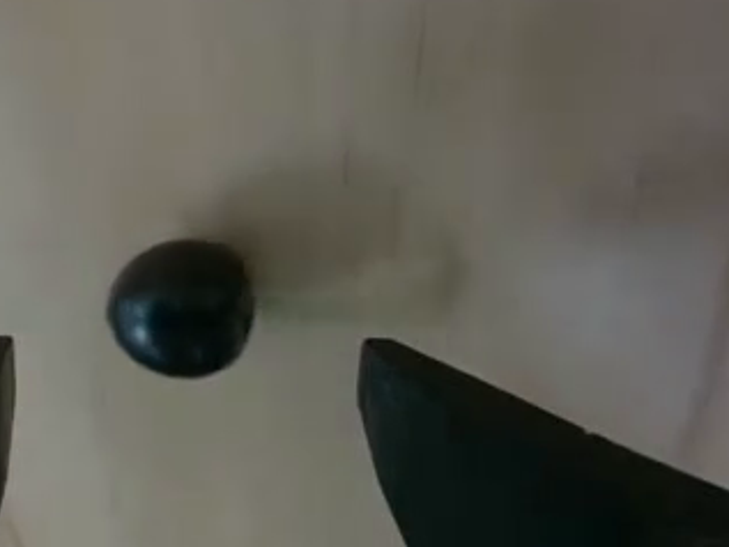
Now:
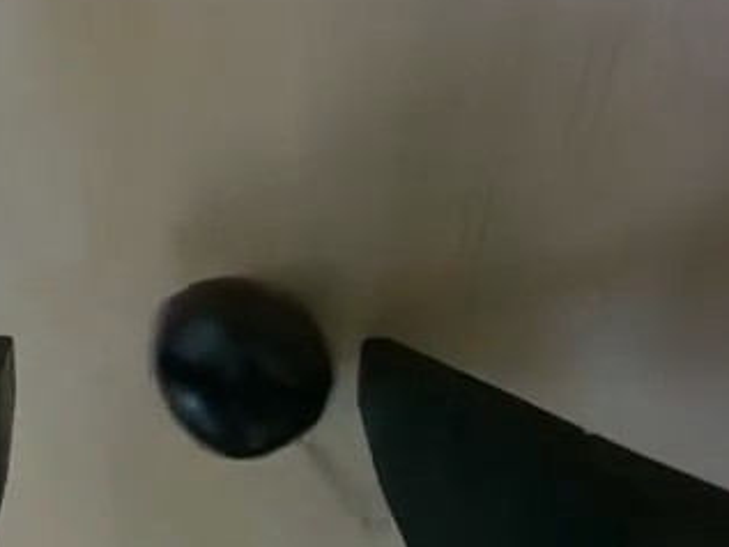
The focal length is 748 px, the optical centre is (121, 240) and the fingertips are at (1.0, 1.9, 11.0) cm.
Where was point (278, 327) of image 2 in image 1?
[210, 269]
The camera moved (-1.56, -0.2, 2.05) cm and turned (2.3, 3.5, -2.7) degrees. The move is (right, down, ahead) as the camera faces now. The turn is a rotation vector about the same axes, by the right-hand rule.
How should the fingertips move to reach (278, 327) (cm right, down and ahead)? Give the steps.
Match in image 1: (210, 269)
Lens distortion: small
With the camera's turn undone = (210, 269) rotated by (-2.3, -3.5, 2.7) degrees = (162, 302)
Disparity in x = 162 - 278 = -116 px
Pixels from centre = 162 - 121 = 41 px
Depth = (focal length * move right - pixels from centre * move ahead) / disparity = (748 * (-1.56) - 41 * 2.05) / (-116) = (-1166.88 - 84.05) / (-116) = -1250.93 / (-116) = 10.8 cm
Right of the camera = (x - centre x) * depth / focal length = (278 - 121) * 10.8 / 748 = 2.3 cm
Down from the camera = (y - centre y) * depth / focal length = (327 - 240) * 10.8 / 748 = 1.3 cm
From the fingertips = (right, down, depth) - fingertips = (2.3, 1.3, 10.8) - (1.0, 1.9, 11.0) = (1.3, -0.6, -0.2) cm
Between the fingers? yes
